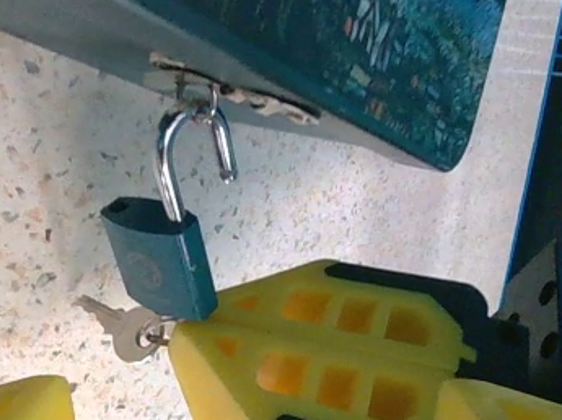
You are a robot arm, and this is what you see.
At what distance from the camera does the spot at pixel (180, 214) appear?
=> 13.4 cm
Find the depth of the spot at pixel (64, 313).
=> 16.9 cm
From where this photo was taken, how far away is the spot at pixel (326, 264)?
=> 16.1 cm
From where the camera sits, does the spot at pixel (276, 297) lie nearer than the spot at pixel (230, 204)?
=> yep
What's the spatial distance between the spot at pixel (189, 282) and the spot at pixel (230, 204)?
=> 8.5 cm
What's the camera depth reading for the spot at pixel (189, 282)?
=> 13.8 cm
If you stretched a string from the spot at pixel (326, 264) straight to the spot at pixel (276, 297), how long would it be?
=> 1.6 cm
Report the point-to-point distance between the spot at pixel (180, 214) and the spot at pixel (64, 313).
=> 5.8 cm
